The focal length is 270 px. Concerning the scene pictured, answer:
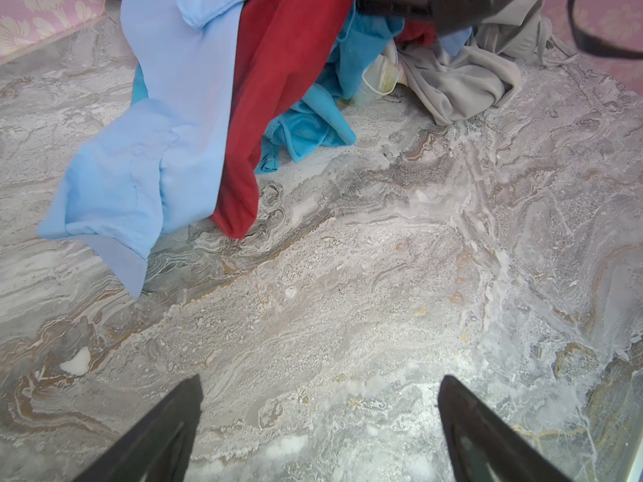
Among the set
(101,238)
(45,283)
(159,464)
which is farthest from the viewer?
(45,283)

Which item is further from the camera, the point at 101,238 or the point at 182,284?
the point at 182,284

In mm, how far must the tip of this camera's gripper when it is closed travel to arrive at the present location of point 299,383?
152

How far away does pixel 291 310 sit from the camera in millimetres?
250

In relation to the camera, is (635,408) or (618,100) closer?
(635,408)

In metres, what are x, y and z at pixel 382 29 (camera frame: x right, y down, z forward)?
(0.052, -0.168, 0.226)

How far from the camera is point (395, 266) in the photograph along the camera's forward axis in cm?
27.6

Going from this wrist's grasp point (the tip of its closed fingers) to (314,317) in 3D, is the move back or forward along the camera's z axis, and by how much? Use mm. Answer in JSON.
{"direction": "forward", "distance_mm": 156}

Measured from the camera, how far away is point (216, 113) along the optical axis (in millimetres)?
211

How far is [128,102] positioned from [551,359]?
1.659 feet

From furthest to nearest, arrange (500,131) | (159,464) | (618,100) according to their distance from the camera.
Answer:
(618,100)
(500,131)
(159,464)

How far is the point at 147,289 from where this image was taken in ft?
0.791

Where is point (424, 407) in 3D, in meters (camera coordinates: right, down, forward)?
(0.089, 0.135, 0.238)

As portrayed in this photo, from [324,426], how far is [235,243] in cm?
17.0

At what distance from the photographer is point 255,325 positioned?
0.796ft

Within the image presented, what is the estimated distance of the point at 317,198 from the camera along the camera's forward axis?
11.38 inches

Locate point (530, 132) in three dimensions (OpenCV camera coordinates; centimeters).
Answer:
(27.6, -13.4, 35.6)

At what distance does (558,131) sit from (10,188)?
631mm

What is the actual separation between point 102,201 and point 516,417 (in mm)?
387

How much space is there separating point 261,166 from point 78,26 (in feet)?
0.981

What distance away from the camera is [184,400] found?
83mm

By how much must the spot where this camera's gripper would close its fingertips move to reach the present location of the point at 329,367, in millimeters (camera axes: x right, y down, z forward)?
(8, 54, 144)

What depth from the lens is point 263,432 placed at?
0.716 feet

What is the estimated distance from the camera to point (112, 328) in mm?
228

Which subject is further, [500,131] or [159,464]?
[500,131]

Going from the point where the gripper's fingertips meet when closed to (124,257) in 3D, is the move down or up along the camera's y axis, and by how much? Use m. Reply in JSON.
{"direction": "up", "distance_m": 0.037}

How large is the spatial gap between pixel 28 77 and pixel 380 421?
0.489 metres
